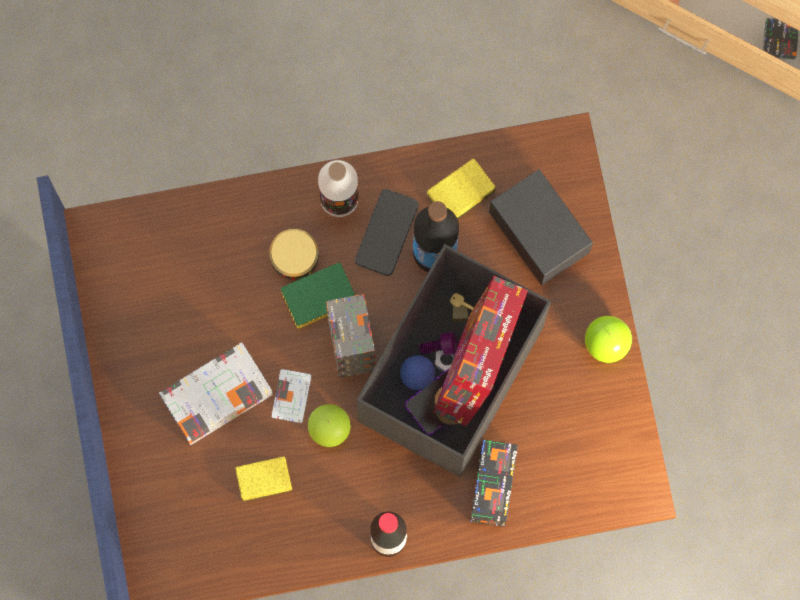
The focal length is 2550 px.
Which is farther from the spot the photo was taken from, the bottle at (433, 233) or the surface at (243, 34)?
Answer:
It would be the surface at (243, 34).
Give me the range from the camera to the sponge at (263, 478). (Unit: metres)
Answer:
Approximately 4.33m.
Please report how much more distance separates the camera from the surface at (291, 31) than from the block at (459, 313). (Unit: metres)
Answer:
Looks like 1.09m.
